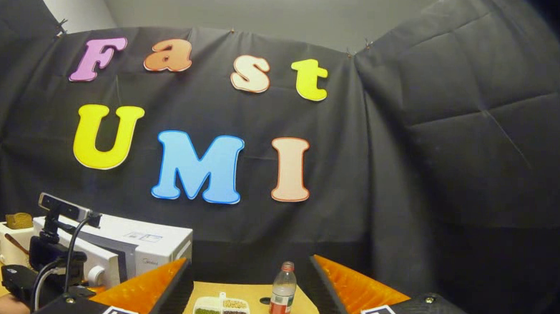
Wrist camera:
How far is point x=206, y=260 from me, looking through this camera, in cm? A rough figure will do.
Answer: Around 76 centimeters.
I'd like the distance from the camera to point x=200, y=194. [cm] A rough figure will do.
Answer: I'd estimate 82 centimeters.
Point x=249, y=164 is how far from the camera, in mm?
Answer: Approximately 907 millimeters.
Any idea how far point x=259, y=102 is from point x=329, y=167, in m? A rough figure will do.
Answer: Roughly 0.45 meters.
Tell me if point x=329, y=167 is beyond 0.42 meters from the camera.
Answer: yes
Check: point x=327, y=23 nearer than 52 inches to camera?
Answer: no
